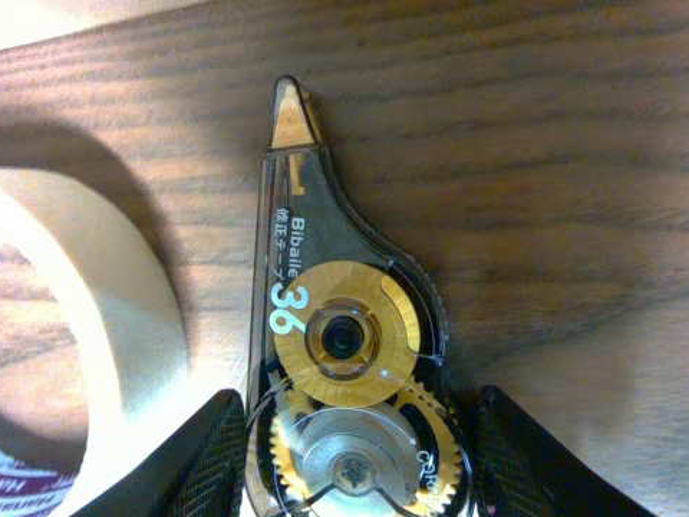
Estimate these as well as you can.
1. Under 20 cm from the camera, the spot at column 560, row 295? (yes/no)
Yes
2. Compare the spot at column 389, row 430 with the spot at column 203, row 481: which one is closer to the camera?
The spot at column 203, row 481, I think.
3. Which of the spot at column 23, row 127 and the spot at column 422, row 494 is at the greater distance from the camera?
That's the spot at column 23, row 127.
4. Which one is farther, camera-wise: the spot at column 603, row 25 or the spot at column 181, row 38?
Farther: the spot at column 181, row 38
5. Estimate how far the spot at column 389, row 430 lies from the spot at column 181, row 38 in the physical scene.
Approximately 9.2 cm.
